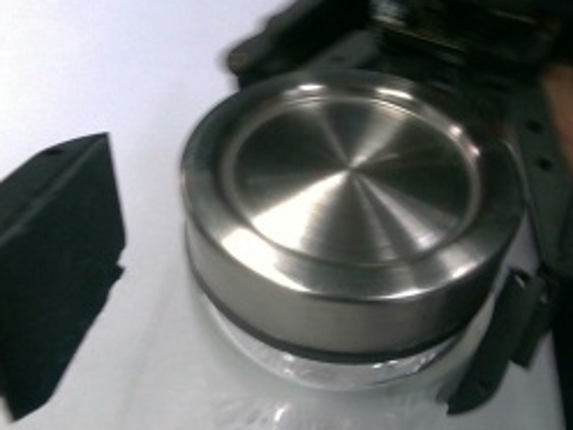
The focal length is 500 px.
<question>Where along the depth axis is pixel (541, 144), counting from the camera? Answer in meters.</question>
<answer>Approximately 0.131 m.</answer>
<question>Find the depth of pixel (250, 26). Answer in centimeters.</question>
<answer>Approximately 42.2 cm.</answer>
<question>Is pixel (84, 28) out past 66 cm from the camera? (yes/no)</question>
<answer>No</answer>
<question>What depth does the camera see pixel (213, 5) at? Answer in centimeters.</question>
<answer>44.4 cm or so.</answer>
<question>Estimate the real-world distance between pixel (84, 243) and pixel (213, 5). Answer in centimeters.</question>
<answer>My estimate is 40.6 cm.</answer>
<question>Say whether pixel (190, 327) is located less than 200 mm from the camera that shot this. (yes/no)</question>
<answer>No</answer>
